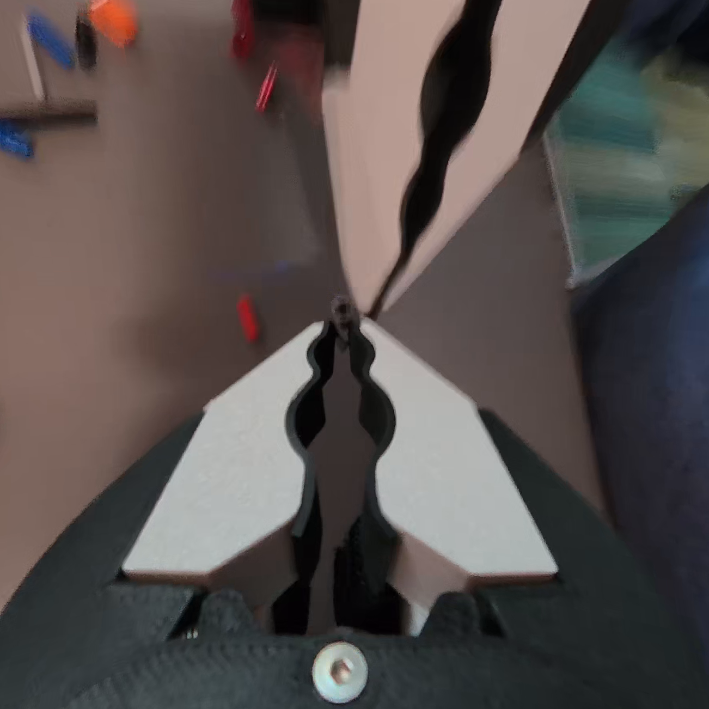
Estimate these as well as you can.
[request] How far does the spot at (x=21, y=410) lie from the point of view of this shot? (in centimetres) Answer in a sentence.
[reply] The distance between the lens and the spot at (x=21, y=410) is 13 centimetres.
[request] Please report the distance between the lens and the spot at (x=656, y=188). (in centimetres) Answer in a sentence.
[reply] The camera is separated from the spot at (x=656, y=188) by 229 centimetres.
[request] What's the depth to the spot at (x=44, y=84)? (in centimetres) Answer in a sentence.
[reply] The spot at (x=44, y=84) sits 15 centimetres from the camera.
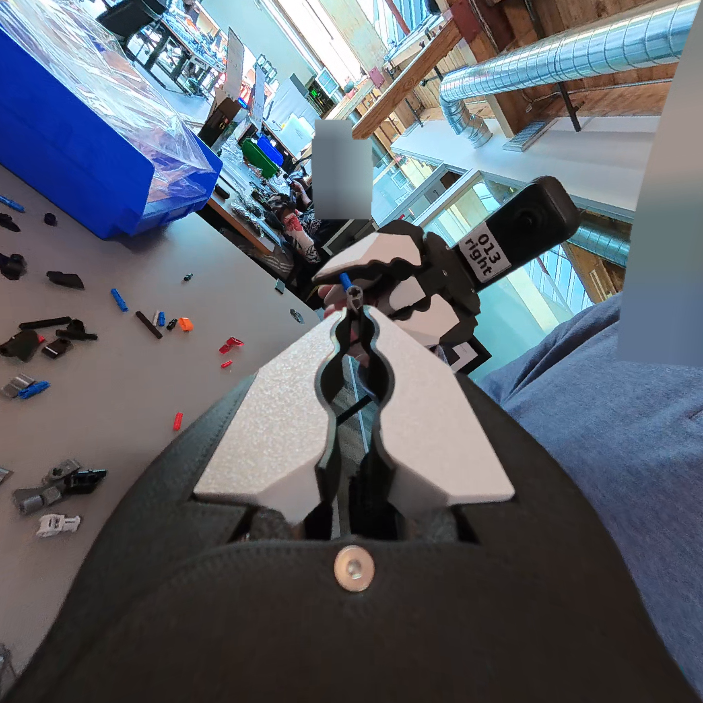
[request] How far does the spot at (x=373, y=288) lie from the point of view of this shot? (in centimetres) Answer in a sentence.
[reply] The distance between the lens and the spot at (x=373, y=288) is 24 centimetres.
[request] Please report the distance between the lens and the spot at (x=226, y=416). (in centimetres) Answer in a sentence.
[reply] The camera is separated from the spot at (x=226, y=416) by 8 centimetres.
[request] What's the depth to the spot at (x=477, y=475)? (in centimetres) Answer in a sentence.
[reply] The spot at (x=477, y=475) sits 7 centimetres from the camera.
